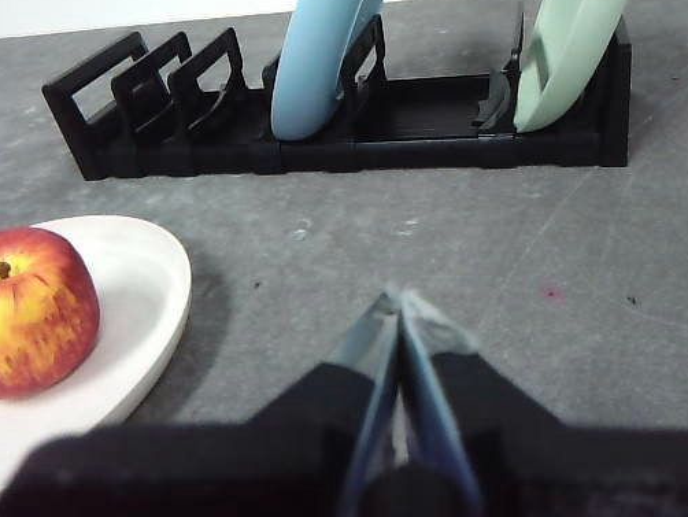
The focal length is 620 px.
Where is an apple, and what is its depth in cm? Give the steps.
Location: (26, 301)
Opposite edges: (26, 228), (26, 395)
Span in pixels = 395 - 228 = 167 px
Real span ≈ 7.7 cm
Depth = focal length × real span / span in pixels = 620 × 7.7 / 167 = 28.6 cm
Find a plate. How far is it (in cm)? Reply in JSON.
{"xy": [136, 262], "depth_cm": 35.9}
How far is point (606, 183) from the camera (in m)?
0.374
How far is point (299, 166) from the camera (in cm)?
44.1
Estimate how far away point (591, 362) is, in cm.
26.5
